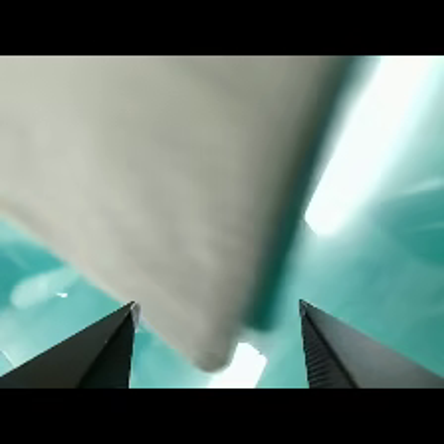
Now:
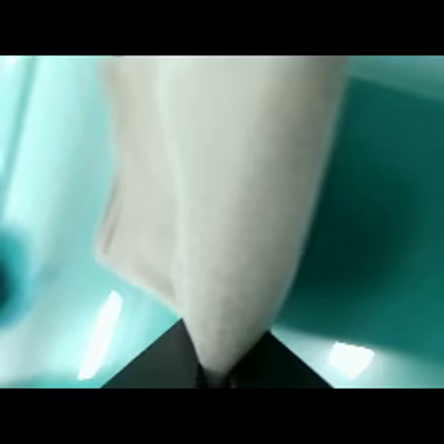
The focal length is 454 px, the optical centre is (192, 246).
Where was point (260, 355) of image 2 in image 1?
on the gripper
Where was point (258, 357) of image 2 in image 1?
on the gripper
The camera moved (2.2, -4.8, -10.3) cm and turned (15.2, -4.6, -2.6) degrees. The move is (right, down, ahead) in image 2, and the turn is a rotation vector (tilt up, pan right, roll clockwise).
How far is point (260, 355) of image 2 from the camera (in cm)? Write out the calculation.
Match in image 1: it moves with the camera, so can't triangulate
Estimated depth ~ 11.8 cm
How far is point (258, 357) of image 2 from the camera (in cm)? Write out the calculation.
Match in image 1: it moves with the camera, so can't triangulate
Estimated depth ~ 11.7 cm
